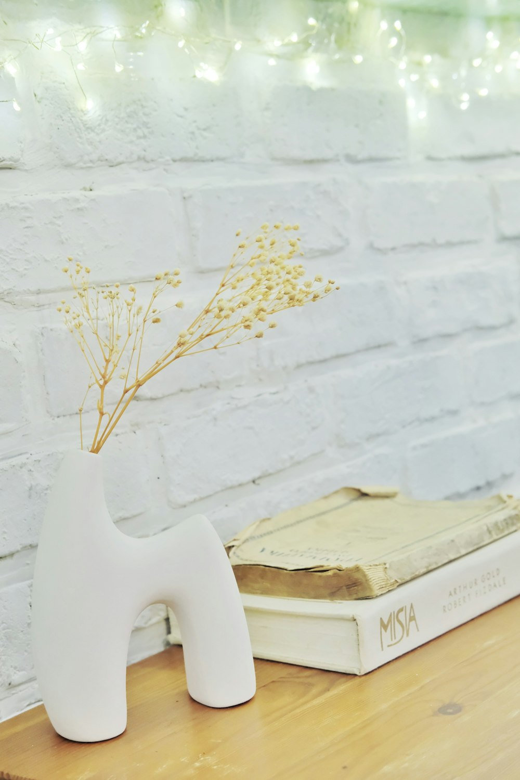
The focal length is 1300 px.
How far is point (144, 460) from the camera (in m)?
0.928
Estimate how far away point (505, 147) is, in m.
1.225
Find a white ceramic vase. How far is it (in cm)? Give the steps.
Location: (112, 605)
Edge pixels: (53, 488), (210, 706)
Size in pixels = √((210 - 53)² + (706 - 488)²) = 269 px
Real size ≈ 16.0 cm
Depth = focal length · real size / size in pixels = 1300 · 16.0 / 269 = 77.3 cm
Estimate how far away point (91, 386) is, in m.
0.892
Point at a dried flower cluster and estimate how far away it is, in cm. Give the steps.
Location: (212, 328)
Edge pixels: (86, 359), (301, 265)
Size in pixels = √((301 - 86)² + (359 - 265)²) = 235 px
Real size ≈ 16.2 cm
Depth = focal length · real size / size in pixels = 1300 · 16.2 / 235 = 89.6 cm
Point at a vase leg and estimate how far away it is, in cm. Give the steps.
Location: (210, 620)
Edge pixels: (192, 519), (226, 706)
Size in pixels = √((226 - 192)² + (706 - 519)²) = 190 px
Real size ≈ 11.8 cm
Depth = focal length · real size / size in pixels = 1300 · 11.8 / 190 = 80.7 cm
